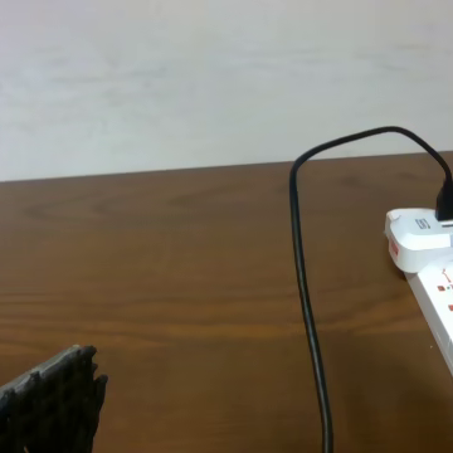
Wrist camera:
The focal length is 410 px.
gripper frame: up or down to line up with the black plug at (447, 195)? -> down
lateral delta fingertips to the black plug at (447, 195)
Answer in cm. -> right: 13.4 centimetres
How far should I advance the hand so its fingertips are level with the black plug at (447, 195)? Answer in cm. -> 24.6 centimetres
